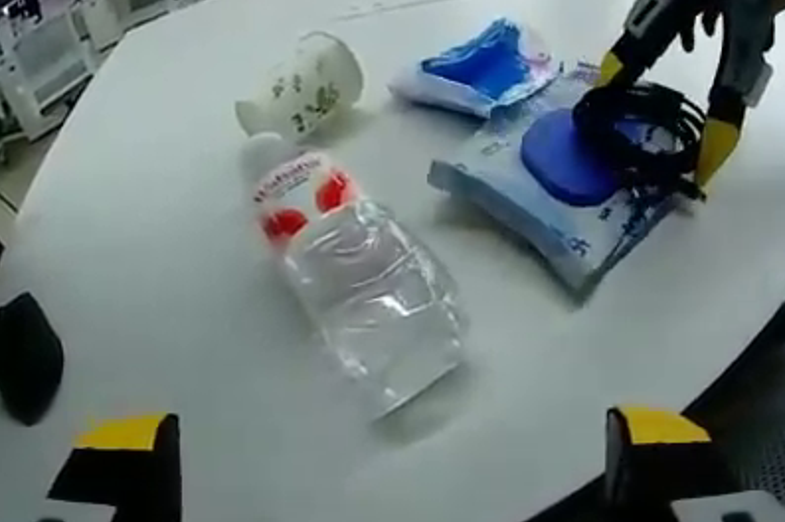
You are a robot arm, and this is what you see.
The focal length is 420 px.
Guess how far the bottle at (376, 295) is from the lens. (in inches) The camera is 6.3 in from the bottle at (376, 295).
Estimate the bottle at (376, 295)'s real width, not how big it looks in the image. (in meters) Best guess: 0.050 m.
